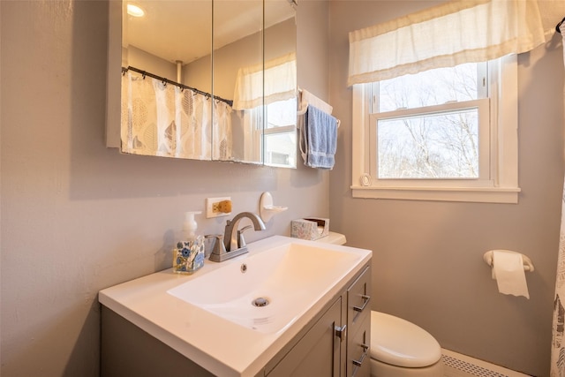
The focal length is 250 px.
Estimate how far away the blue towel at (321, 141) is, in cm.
148.7
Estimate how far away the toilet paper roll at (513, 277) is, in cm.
122.5
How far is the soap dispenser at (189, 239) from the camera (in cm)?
76.8
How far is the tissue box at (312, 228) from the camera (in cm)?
142.7
